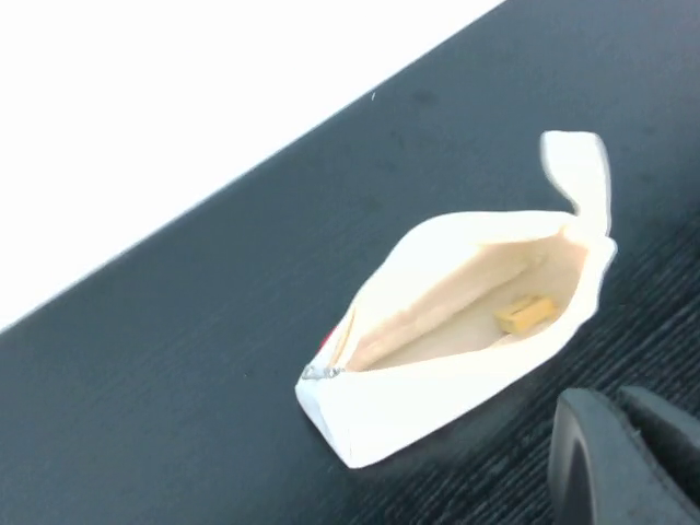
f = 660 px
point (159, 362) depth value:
40.9 cm
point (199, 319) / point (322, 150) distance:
15.4 cm
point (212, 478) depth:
37.9 cm
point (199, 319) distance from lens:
42.2 cm
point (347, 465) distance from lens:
38.3 cm
